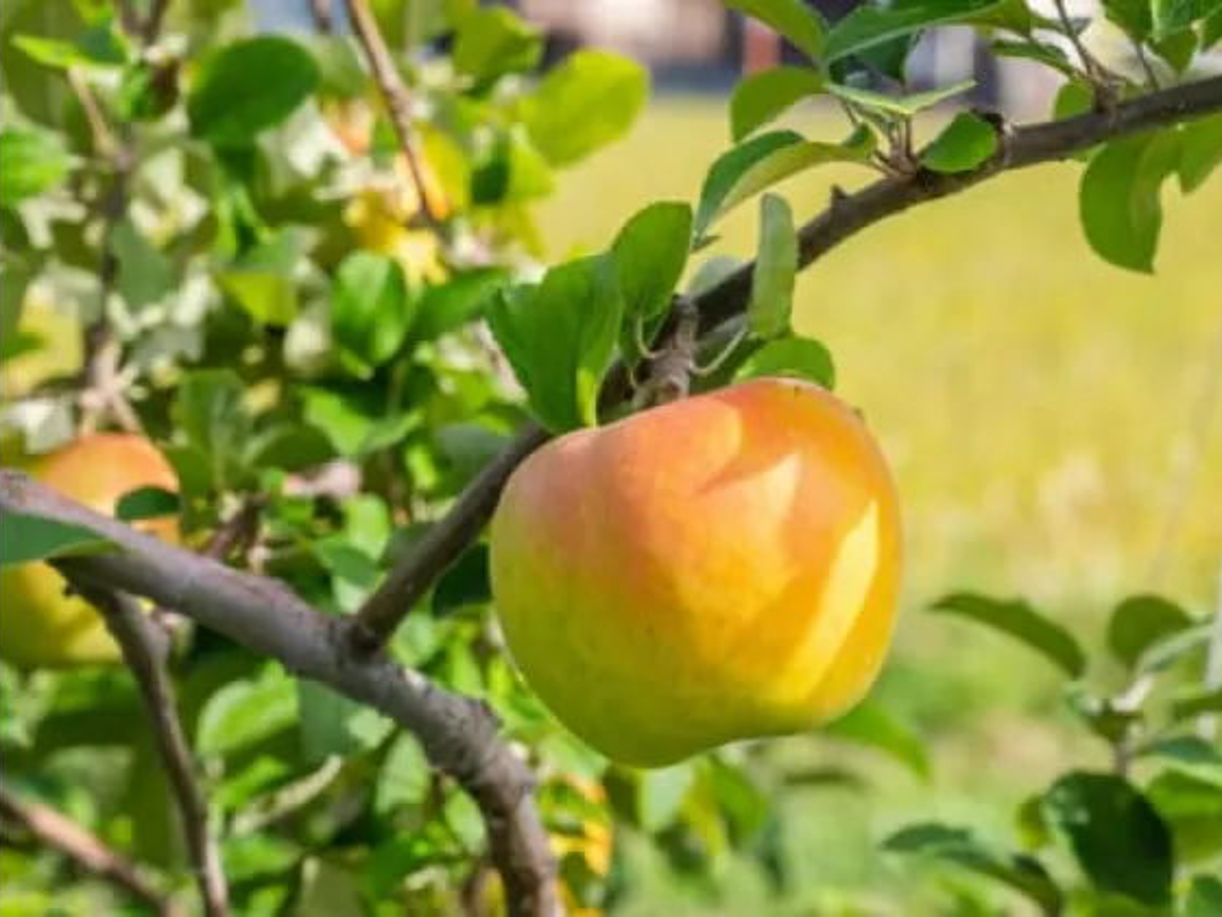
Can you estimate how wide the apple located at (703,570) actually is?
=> roughly 8 centimeters
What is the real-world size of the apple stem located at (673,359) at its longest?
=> roughly 2 centimeters
